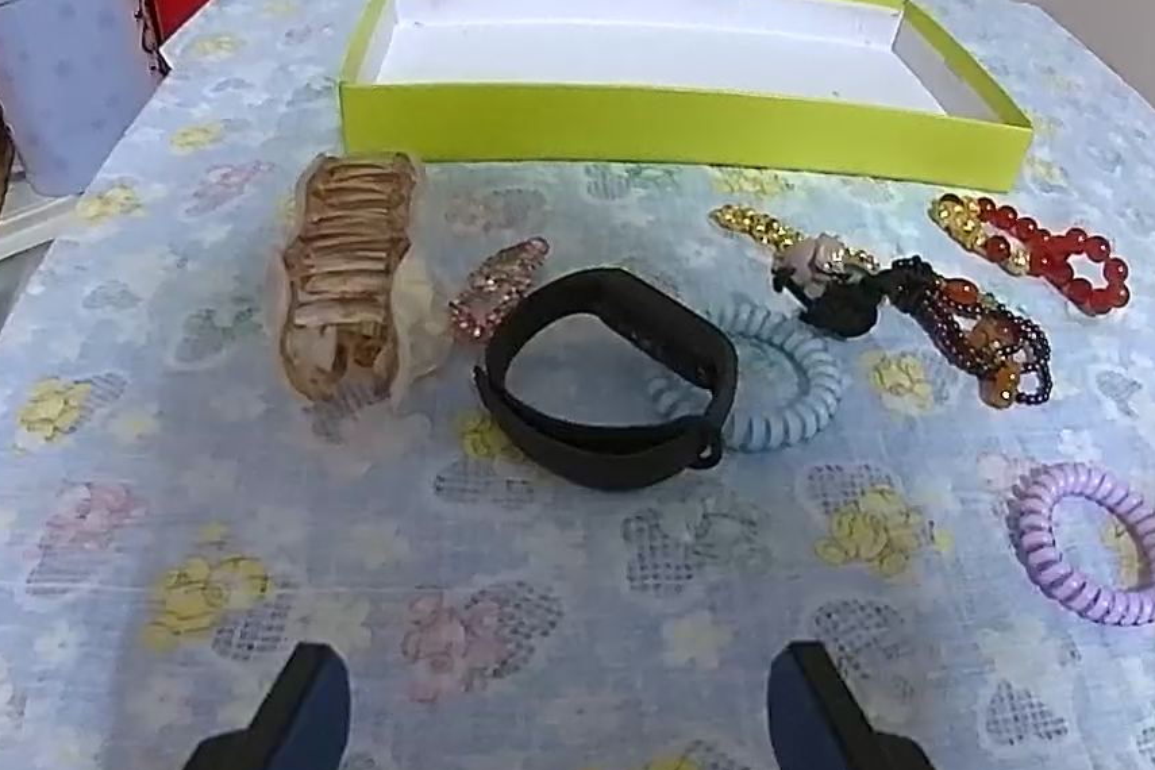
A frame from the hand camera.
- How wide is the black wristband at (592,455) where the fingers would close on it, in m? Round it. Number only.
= 0.07
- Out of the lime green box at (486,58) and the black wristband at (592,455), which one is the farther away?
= lime green box
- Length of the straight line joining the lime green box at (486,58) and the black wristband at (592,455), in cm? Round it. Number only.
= 25
